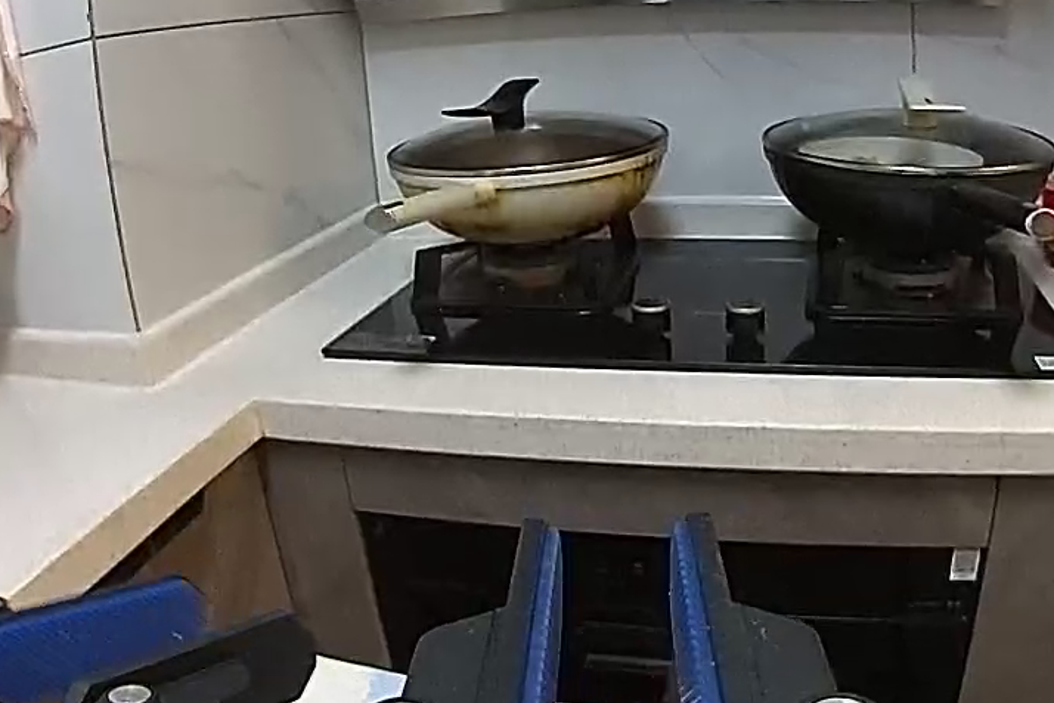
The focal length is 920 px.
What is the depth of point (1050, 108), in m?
1.130
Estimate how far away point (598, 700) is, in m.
0.879
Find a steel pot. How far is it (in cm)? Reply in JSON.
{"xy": [504, 180], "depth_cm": 91.4}
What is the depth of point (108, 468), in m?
0.692
